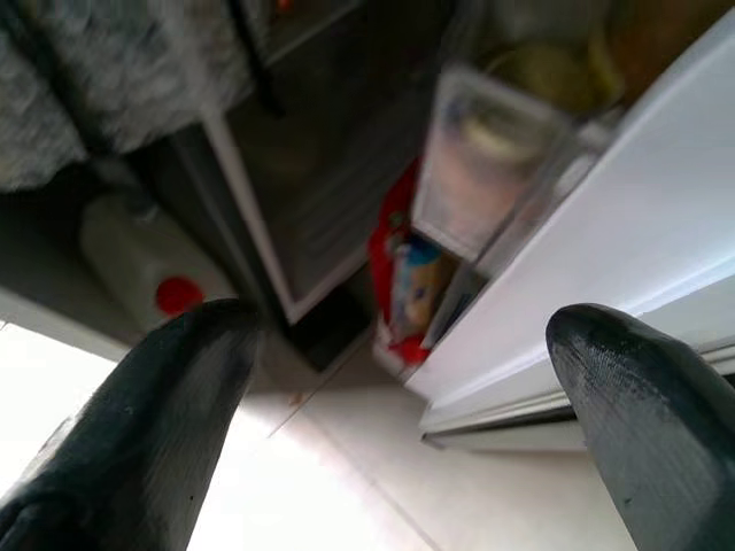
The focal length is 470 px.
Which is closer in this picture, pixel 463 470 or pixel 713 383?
pixel 713 383

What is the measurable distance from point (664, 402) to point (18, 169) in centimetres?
19.9

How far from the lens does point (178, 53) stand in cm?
15.5

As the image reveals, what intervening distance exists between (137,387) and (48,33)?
0.403 feet

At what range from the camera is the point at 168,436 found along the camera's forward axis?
6.2 centimetres

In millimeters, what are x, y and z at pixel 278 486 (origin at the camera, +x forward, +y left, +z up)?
(636, 122, -297)

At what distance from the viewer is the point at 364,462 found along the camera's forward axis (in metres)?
0.651

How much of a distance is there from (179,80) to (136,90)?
0.015 meters

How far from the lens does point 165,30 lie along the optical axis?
14.7 centimetres

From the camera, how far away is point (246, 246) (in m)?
0.418

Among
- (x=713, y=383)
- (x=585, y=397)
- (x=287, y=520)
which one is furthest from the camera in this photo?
(x=287, y=520)

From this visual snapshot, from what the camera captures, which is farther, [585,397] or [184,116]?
[184,116]

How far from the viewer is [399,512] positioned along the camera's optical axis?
2.064 feet

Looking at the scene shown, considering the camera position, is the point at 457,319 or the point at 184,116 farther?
the point at 457,319

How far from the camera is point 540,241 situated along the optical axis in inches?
7.77

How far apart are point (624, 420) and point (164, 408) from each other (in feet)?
0.231

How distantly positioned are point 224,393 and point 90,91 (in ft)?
0.395

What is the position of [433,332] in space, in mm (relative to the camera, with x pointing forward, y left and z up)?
(429, -62, -57)

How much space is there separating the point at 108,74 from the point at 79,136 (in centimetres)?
2.9

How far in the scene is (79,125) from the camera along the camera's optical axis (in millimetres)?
158

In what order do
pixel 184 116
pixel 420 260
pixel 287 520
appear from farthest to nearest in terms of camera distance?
pixel 287 520 > pixel 420 260 > pixel 184 116

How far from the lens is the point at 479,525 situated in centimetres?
62.7

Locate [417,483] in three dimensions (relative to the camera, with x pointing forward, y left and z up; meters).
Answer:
(0.642, -0.071, -0.297)
